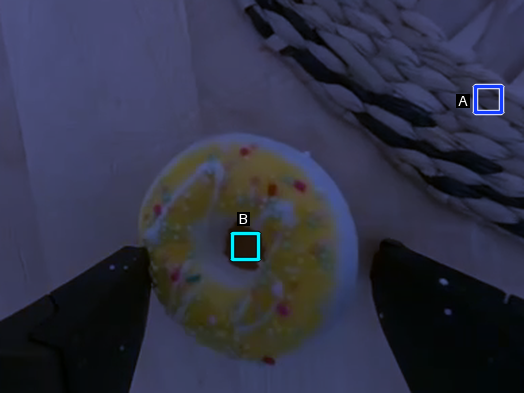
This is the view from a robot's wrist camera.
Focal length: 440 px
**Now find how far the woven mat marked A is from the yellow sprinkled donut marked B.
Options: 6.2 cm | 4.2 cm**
6.2 cm

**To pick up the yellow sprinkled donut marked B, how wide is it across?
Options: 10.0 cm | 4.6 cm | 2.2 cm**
4.6 cm

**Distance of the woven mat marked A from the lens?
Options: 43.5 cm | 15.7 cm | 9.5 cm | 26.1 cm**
9.5 cm

